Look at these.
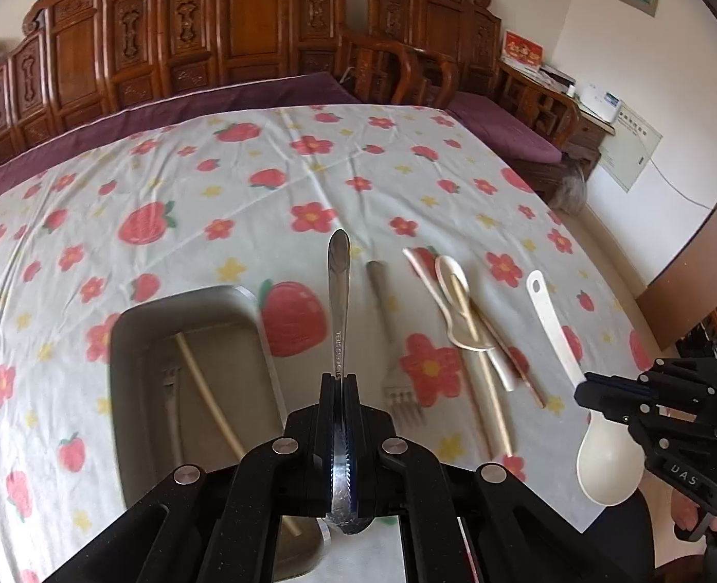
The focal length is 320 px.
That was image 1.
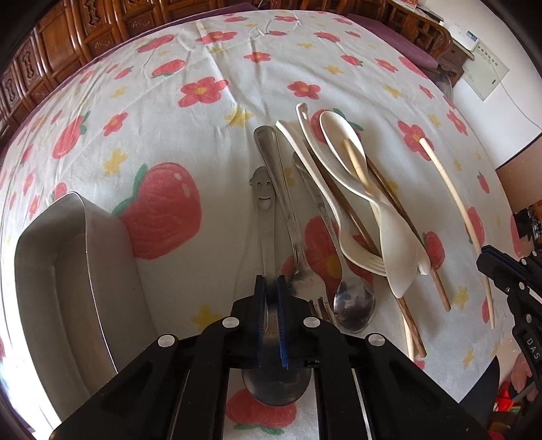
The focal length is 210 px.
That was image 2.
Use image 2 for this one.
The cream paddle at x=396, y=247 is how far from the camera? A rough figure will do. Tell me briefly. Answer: The cream paddle at x=396, y=247 sits about 4 inches away.
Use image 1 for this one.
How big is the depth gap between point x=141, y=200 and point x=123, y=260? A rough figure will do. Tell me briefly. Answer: by 2 inches
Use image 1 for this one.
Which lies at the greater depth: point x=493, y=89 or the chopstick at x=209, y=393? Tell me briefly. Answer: Point x=493, y=89 lies farther out.
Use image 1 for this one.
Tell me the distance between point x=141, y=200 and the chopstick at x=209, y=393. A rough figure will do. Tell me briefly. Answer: Roughly 12 inches in a straight line.
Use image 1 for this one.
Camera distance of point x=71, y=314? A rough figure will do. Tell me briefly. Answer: About 9 inches.
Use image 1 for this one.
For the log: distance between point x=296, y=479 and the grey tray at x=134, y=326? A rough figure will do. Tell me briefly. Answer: My estimate is 8 inches.
